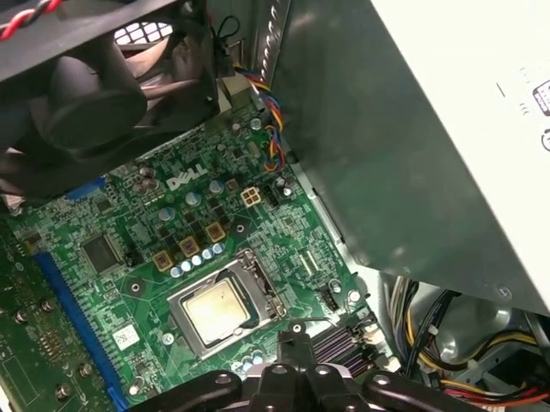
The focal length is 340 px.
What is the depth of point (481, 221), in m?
0.096
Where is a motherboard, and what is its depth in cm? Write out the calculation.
Location: (178, 261)
Edge pixels: (76, 324), (312, 206)
Size in pixels = sqrt((312 - 76)^2 + (324 - 206)^2) = 264 px
Actual size: about 16.2 cm
Distance from the camera = focal length * actual size / size in pixels = 340 * 16.2 / 264 = 20.9 cm
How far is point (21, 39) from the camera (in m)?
0.076
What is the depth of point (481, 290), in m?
0.114
